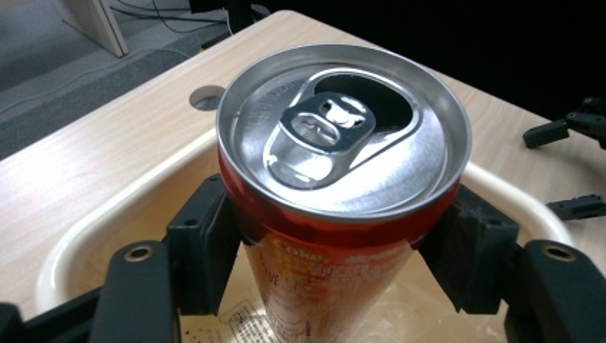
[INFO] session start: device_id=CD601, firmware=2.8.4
**Distance from the basket located at (86, 236) to pixel (249, 279)? Reply in plain English.**
About 6.1 inches.

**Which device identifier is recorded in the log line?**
The recorded device identifier is CD601.

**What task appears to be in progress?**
Gripping a drink can over a container

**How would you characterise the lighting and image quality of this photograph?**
The image is reasonably clear, with bright reflections on the metal and a darker background.

**pixel (452, 122) vs pixel (558, 229), which is further away
Reply in plain English.**
Looks like pixel (558, 229).

**So how far away from us is the basket located at (86, 236) in this picture? Reply in plain English.**
It's 4.4 inches away.

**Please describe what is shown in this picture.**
A black gripper holds an opened red drink can upright above a cream-coloured plastic container on a light wooden table, with another black mechanical part visible at the right.

